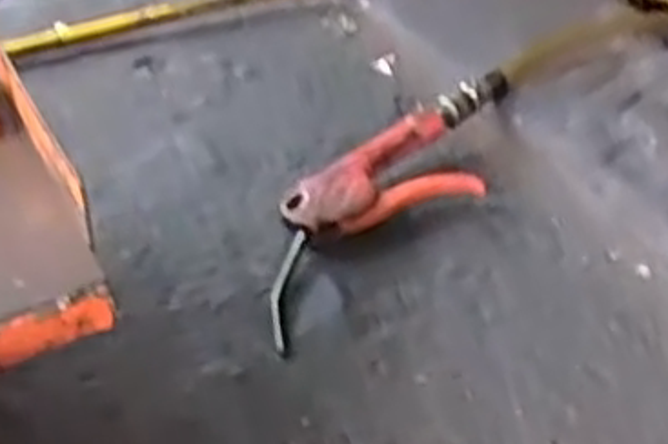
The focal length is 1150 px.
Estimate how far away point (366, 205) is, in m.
0.74
